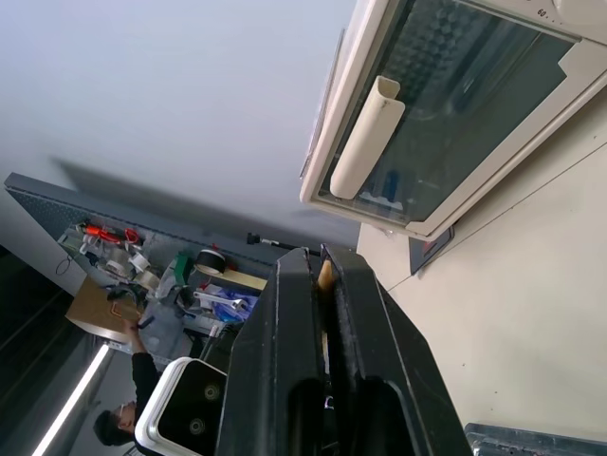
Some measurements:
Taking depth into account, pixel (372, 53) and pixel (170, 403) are 27 cm apart.
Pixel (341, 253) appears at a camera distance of 9 cm.
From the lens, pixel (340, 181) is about 36 cm away.
